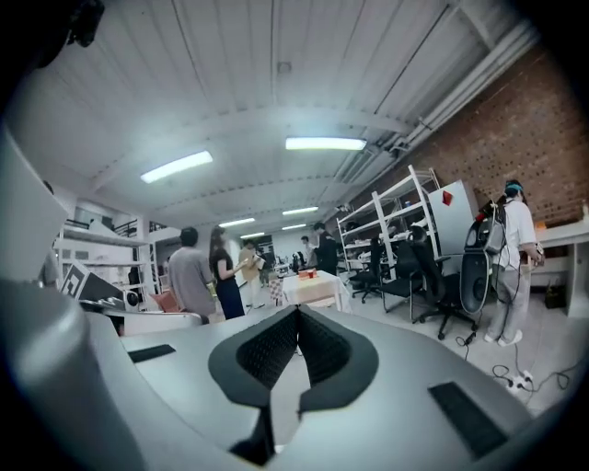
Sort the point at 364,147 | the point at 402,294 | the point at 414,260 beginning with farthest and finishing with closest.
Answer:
1. the point at 364,147
2. the point at 414,260
3. the point at 402,294

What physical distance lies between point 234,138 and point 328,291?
214.6cm

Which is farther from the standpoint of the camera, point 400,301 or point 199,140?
point 400,301

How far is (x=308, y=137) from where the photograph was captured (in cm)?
144.3

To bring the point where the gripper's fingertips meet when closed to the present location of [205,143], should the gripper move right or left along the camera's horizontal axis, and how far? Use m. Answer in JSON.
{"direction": "left", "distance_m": 1.213}

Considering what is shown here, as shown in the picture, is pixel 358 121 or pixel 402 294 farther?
pixel 358 121

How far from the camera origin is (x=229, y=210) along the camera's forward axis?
358.3 centimetres

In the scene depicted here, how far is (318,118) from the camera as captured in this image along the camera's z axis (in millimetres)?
1433

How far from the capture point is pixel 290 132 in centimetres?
164.1

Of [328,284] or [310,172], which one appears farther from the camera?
[310,172]

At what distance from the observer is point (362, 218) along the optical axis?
11.445 feet

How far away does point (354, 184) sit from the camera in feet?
9.805

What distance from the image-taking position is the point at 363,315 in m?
1.652

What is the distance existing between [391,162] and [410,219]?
1.127m

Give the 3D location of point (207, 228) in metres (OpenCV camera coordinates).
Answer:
(-3.088, -0.269, 4.272)

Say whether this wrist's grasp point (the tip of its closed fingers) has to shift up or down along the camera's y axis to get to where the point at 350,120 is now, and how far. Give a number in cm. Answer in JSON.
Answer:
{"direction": "up", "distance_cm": 155.5}

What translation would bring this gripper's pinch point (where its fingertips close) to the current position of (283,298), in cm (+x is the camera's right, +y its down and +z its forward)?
(-12.2, 51.4, 110.0)

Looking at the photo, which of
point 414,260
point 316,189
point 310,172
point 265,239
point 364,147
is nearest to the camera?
point 414,260

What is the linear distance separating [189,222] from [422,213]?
5644mm

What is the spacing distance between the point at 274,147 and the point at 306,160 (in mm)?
649

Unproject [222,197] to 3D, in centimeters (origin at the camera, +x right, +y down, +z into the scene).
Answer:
(-171.3, -88.7, 286.7)

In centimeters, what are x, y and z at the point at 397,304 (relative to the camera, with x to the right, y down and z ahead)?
(140.1, 97.0, 161.6)

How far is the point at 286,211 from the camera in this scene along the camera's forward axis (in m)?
4.013

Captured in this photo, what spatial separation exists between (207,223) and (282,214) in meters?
2.468

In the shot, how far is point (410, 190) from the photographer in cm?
198.7

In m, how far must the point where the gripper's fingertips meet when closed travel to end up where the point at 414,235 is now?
1.467

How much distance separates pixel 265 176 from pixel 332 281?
2.219 m
